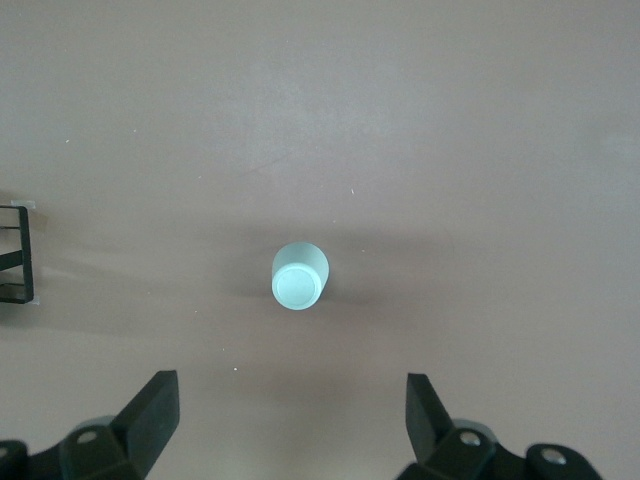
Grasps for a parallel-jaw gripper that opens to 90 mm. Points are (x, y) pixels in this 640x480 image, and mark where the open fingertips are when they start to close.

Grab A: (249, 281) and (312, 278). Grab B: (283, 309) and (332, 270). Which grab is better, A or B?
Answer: B

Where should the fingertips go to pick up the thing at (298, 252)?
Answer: [[266, 270], [330, 282]]

